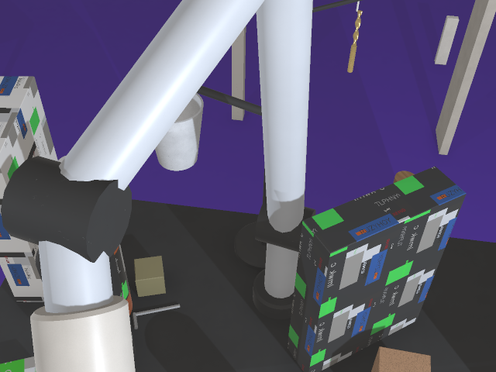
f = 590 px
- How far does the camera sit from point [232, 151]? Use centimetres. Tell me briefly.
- The camera is separated from point [232, 151] by 256.1 centimetres.
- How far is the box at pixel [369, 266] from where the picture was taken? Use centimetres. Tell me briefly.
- From the viewpoint of this photo, the box at pixel [369, 266] is 70.0 centimetres away.
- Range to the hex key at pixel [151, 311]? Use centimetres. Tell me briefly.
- The camera sees the hex key at pixel [151, 311] at a depth of 89.5 centimetres.
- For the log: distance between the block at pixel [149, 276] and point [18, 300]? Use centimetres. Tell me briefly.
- The actual distance between the block at pixel [149, 276] and point [18, 300] is close to 20.8 centimetres.
